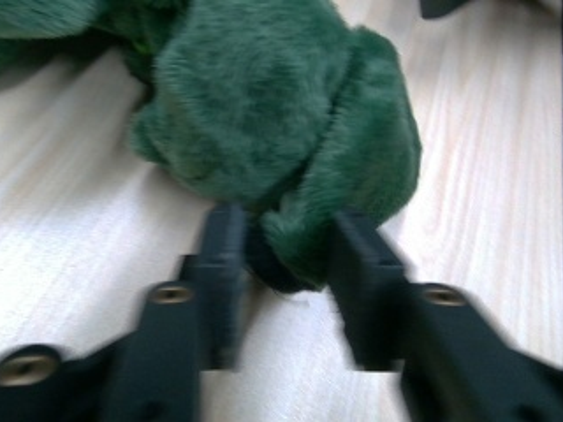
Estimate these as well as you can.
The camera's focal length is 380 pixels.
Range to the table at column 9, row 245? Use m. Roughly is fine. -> 0.12
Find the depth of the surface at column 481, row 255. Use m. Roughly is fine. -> 0.18
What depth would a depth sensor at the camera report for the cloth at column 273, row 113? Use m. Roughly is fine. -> 0.09
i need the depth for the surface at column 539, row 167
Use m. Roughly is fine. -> 0.22
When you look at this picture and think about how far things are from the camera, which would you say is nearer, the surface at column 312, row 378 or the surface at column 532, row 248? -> surface at column 312, row 378
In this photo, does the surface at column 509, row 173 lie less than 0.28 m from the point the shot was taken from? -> Yes.
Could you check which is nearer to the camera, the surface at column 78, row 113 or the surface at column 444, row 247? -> surface at column 78, row 113
